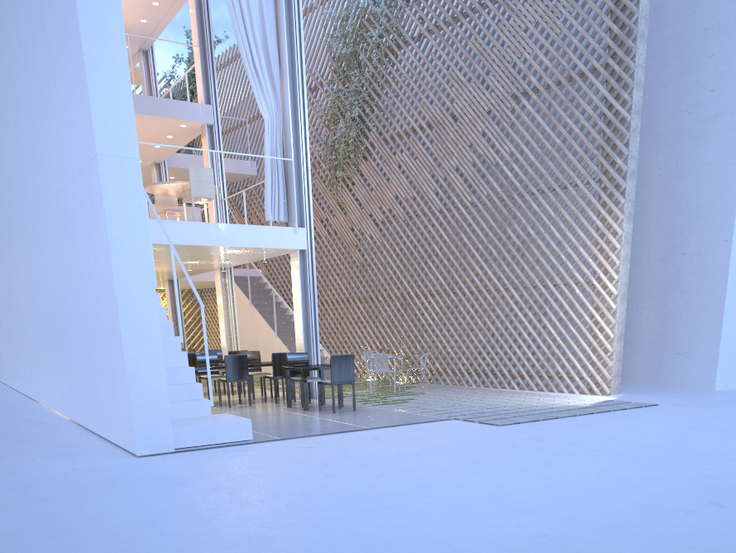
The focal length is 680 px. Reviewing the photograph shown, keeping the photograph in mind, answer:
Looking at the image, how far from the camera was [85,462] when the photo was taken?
336 centimetres

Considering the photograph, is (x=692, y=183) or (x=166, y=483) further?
(x=692, y=183)

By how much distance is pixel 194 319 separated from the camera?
1157 centimetres

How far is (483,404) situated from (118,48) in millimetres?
3203

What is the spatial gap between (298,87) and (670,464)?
4.41 metres

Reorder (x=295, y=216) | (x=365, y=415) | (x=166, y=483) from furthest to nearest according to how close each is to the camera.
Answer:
(x=295, y=216) > (x=365, y=415) > (x=166, y=483)

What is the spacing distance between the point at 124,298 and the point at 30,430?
71.9 inches

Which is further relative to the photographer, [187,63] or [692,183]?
[187,63]

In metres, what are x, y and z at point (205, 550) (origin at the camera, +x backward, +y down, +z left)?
(-1.86, 0.76, 0.48)

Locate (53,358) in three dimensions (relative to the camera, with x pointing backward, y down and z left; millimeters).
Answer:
(-5418, 603, 2412)

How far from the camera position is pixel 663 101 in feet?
22.3

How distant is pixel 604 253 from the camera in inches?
235

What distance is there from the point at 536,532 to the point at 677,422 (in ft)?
8.50

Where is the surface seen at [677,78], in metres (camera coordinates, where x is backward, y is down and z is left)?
(-6.70, -1.55, -2.62)

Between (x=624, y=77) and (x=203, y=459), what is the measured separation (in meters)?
4.36

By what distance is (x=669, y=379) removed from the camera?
637cm

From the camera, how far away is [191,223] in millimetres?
5688

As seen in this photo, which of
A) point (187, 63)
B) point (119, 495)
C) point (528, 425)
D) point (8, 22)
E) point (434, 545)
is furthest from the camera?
point (187, 63)

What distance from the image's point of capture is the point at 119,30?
3658 millimetres

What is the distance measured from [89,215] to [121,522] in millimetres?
1995

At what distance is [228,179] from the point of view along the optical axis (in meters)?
10.5

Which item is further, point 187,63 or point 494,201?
point 187,63

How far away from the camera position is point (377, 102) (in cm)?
821
